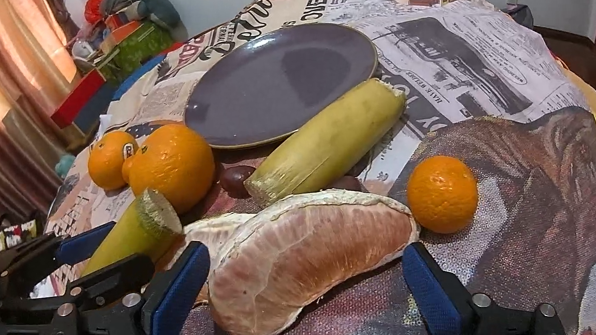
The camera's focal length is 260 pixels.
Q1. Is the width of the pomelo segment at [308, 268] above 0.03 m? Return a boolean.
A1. true

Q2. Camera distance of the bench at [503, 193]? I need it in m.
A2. 0.117 m

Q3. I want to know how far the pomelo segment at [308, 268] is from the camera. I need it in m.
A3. 0.100 m

